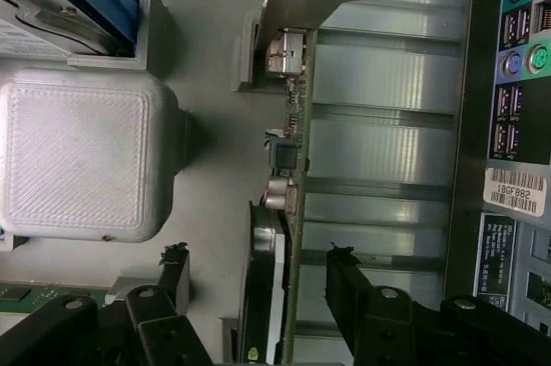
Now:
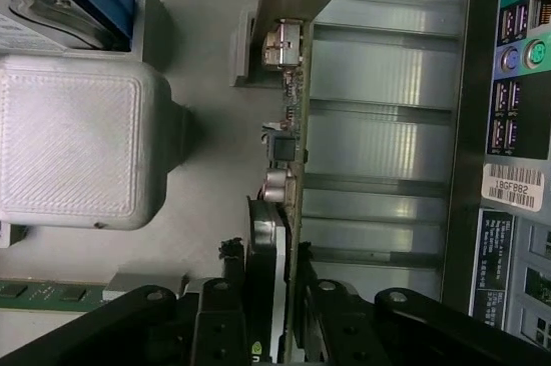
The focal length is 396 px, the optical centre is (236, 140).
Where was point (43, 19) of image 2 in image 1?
[49, 26]
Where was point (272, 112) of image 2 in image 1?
[276, 118]
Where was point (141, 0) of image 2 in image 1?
[146, 6]
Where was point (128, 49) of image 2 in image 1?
[132, 55]
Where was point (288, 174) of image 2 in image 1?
[289, 182]
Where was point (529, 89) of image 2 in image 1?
[531, 94]
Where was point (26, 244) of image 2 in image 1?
[29, 247]
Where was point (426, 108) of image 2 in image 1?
[428, 112]
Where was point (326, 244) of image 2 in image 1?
[328, 248]
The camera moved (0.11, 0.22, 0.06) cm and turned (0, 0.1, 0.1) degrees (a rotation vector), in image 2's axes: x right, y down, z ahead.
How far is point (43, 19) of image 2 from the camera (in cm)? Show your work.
Match in image 1: (49, 26)
Lens distortion: small
Corrected for the turn = (49, 26) rotated by (0, -0.1, -0.1) degrees = (48, 26)
Disparity in y = 26 - 19 = 7 px, too small to triangulate
Estimated depth ~ 11.9 cm
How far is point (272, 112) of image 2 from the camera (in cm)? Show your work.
Match in image 1: (276, 118)
Lens distortion: small
Corrected for the turn = (276, 118) rotated by (0, -0.1, -0.1) degrees = (275, 118)
Disparity in y = 118 - 112 = 6 px, too small to triangulate
Estimated depth ~ 20.4 cm
